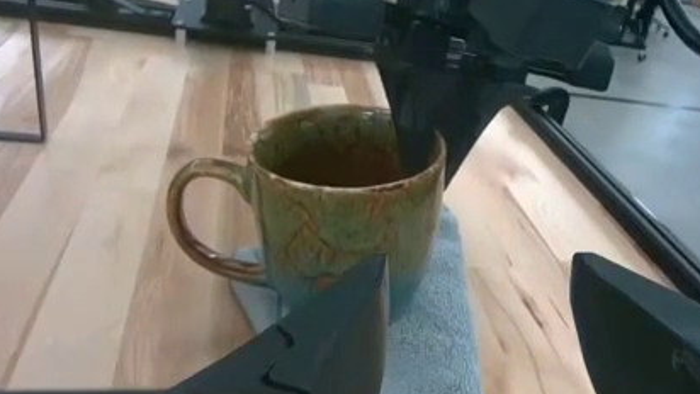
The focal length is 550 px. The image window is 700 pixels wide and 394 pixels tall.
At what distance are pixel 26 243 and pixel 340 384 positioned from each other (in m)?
0.354

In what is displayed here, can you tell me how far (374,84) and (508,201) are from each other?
0.271m

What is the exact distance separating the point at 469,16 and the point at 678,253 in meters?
0.322

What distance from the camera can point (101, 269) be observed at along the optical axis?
0.358 meters

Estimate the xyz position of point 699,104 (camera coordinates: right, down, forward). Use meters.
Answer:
(2.655, -0.703, 3.842)

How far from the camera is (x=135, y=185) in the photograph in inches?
17.18

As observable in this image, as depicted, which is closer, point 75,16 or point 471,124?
point 471,124

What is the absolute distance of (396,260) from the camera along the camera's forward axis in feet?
0.897

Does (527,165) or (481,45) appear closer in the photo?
(481,45)

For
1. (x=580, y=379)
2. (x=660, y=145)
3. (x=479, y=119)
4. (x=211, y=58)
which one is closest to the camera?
(x=479, y=119)

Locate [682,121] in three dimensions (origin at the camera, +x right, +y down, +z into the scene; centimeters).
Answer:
(230.2, -52.3, 352.5)

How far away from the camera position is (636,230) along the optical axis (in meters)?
0.476

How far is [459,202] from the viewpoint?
486mm

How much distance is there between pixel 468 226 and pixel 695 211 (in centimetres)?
257.3

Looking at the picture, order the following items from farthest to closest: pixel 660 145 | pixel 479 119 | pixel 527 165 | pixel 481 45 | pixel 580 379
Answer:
pixel 660 145
pixel 527 165
pixel 580 379
pixel 479 119
pixel 481 45

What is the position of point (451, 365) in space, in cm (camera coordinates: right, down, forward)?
(5.6, 9.2, 30.0)

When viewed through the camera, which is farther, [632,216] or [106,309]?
[632,216]

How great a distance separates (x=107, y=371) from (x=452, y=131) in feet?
0.700

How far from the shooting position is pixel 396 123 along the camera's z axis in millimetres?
298

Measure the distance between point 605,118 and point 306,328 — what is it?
372.2 cm

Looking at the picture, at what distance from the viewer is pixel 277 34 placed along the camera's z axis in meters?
0.739

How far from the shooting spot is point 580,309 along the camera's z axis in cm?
9.7

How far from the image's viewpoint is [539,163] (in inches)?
22.87
